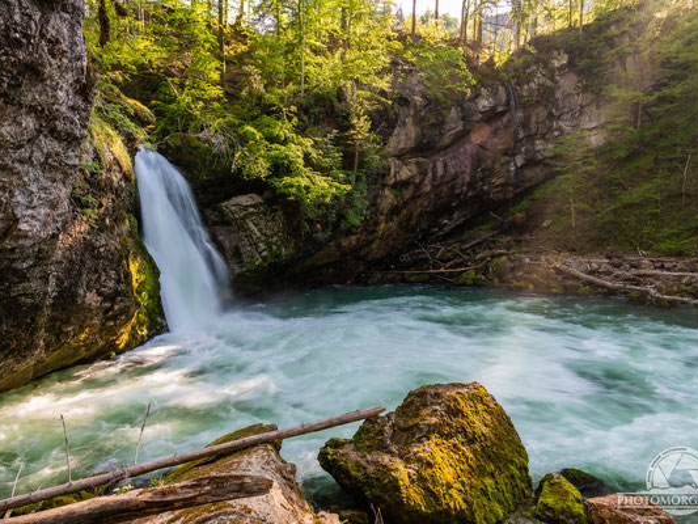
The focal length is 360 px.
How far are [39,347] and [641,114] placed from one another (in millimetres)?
23573

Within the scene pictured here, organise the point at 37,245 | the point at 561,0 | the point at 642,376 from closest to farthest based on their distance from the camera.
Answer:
1. the point at 37,245
2. the point at 642,376
3. the point at 561,0

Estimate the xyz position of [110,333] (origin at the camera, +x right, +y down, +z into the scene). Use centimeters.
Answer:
(-429, 129, 662)

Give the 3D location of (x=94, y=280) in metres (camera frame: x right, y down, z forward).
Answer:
(-4.12, 0.31, 5.98)

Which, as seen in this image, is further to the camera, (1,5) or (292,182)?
(292,182)

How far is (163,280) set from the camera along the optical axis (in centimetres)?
887

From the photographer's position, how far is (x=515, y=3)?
2121 cm

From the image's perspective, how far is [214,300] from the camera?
10.5 metres

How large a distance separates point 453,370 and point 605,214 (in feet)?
47.2

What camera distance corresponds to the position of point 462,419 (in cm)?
341

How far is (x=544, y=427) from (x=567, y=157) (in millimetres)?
16813

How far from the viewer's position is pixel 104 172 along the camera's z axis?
592 centimetres

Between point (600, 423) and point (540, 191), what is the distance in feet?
53.5

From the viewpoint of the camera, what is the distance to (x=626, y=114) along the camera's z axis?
17.2 m

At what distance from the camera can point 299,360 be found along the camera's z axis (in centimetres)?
779

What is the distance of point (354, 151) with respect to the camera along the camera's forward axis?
45.9ft

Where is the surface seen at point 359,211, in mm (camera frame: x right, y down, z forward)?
(434, -1982, 14048)

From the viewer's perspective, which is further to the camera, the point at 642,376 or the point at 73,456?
the point at 642,376

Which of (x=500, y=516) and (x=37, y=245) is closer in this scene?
(x=500, y=516)

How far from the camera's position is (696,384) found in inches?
247

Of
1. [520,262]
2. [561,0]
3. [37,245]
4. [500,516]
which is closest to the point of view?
[500,516]

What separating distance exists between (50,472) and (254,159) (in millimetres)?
8051

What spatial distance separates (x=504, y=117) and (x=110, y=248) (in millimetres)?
17755
